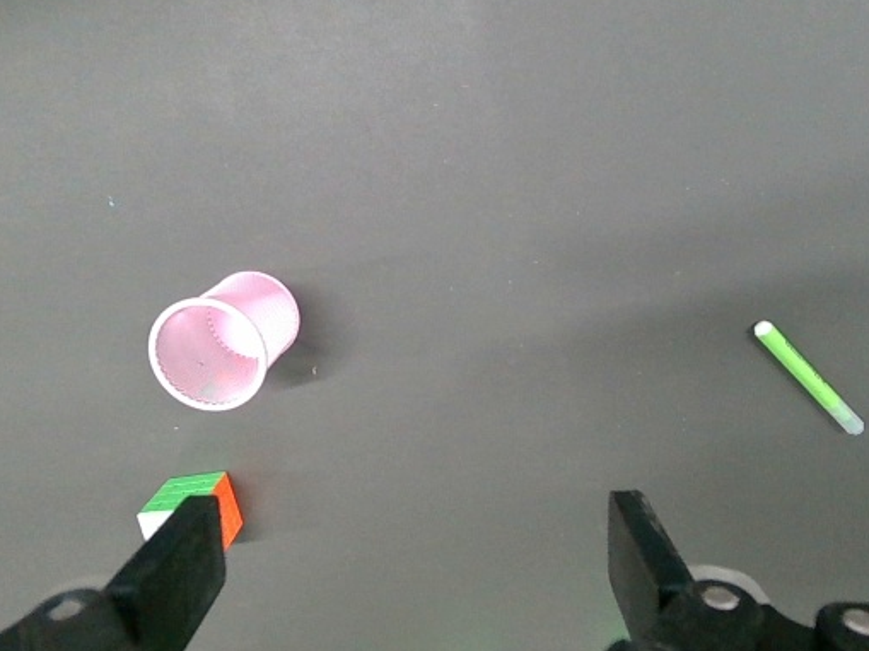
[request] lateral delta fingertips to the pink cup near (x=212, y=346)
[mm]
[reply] Left by 201 mm
